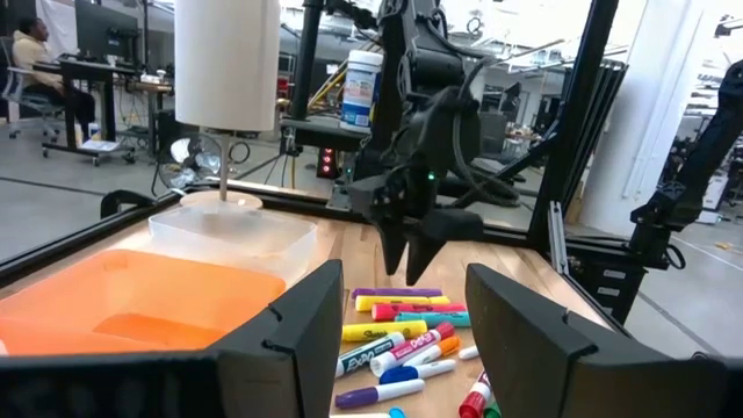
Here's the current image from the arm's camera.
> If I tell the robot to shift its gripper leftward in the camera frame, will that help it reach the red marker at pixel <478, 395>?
No
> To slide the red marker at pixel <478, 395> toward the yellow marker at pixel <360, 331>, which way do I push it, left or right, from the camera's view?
Left
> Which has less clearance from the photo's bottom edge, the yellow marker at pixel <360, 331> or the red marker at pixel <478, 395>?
The red marker
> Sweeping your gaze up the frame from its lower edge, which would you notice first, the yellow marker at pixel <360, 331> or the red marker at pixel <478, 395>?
The red marker
